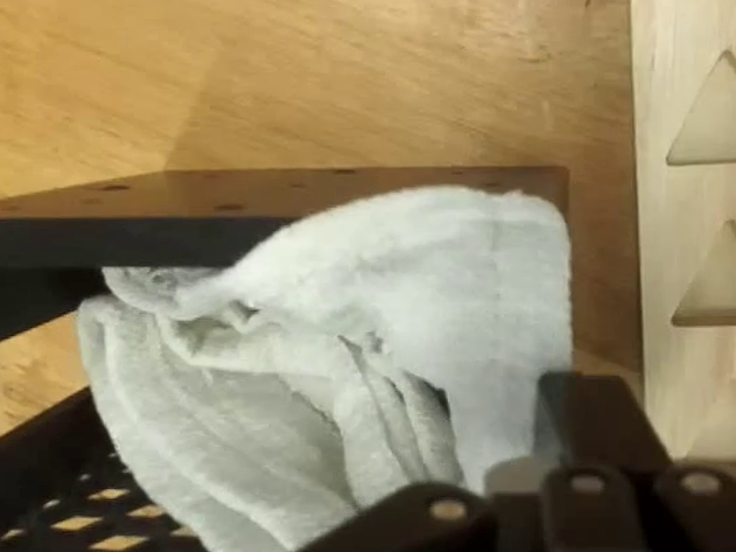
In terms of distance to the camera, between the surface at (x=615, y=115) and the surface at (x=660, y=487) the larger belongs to the surface at (x=615, y=115).
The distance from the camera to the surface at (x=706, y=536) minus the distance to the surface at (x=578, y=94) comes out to -7.6 inches.
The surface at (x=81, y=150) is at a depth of 13.6 inches.
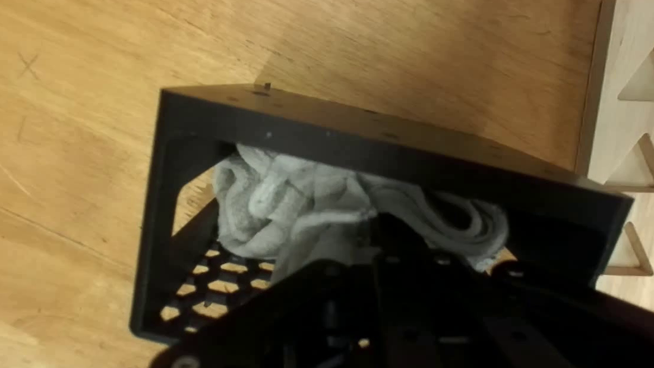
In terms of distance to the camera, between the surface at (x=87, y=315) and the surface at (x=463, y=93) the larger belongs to the surface at (x=87, y=315).
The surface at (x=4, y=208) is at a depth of 10.6 inches.
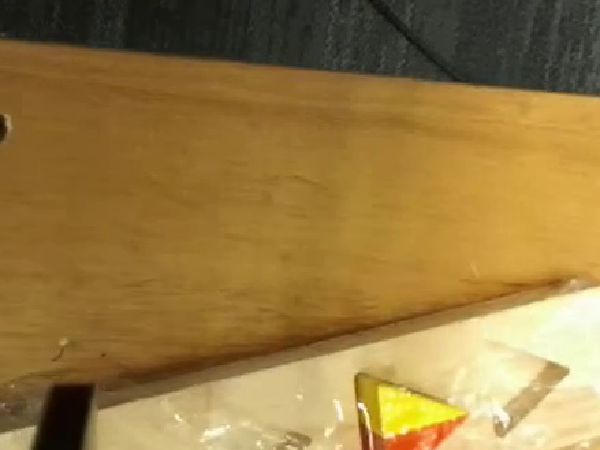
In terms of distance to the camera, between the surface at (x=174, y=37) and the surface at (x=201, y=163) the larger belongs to the surface at (x=174, y=37).
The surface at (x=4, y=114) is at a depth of 11.2 inches.
